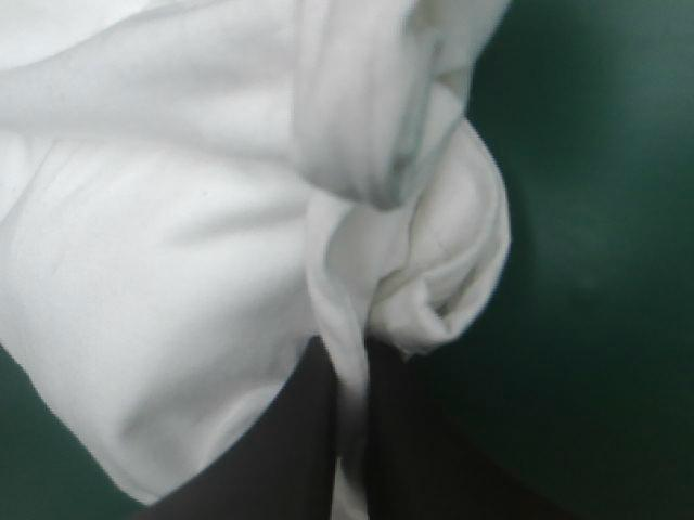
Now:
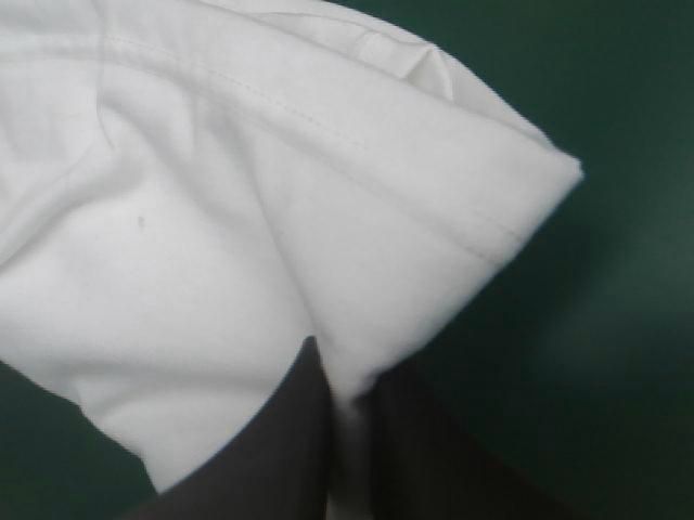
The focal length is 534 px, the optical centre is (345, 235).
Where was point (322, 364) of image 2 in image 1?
on the gripper
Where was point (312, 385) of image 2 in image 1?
on the gripper
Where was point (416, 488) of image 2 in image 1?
on the gripper
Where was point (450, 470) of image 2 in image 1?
on the gripper
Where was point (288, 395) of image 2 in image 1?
on the gripper
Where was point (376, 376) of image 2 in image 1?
on the gripper
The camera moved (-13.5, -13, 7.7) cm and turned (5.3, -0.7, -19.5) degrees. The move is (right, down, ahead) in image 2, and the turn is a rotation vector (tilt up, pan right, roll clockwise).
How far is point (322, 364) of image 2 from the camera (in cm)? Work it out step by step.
Same point in image 1: it moves with the camera, so can't triangulate
Estimated depth ≈ 10.3 cm
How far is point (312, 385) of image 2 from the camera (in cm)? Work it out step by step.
Same point in image 1: it moves with the camera, so can't triangulate
Estimated depth ≈ 9.4 cm
